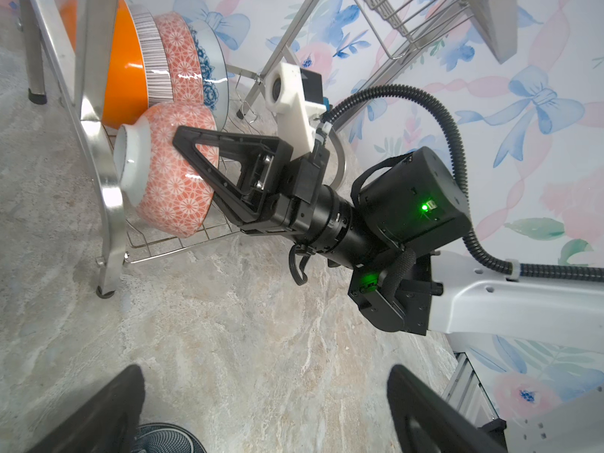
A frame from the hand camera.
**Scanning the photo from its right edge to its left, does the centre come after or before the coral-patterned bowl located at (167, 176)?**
before

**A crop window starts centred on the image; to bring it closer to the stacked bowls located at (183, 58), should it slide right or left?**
left

